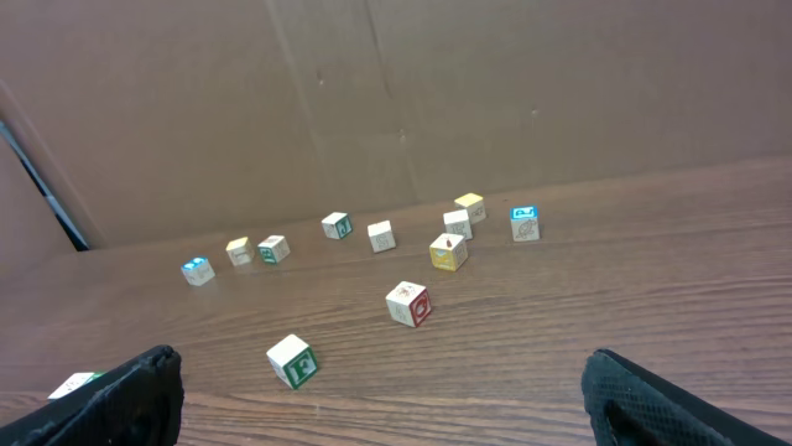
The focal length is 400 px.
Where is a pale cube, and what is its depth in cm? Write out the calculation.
Pixel: (292, 359)
Opposite edges: (279, 342), (307, 379)
Span in pixels = sqrt((307 - 279)^2 + (379 - 342)^2) = 46 px
Actual span ≈ 4.2 cm
Depth = focal length * actual span / span in pixels = 400 * 4.2 / 46 = 36.5 cm
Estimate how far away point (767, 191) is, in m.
0.435
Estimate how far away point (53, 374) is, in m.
0.481
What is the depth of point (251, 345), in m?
0.429
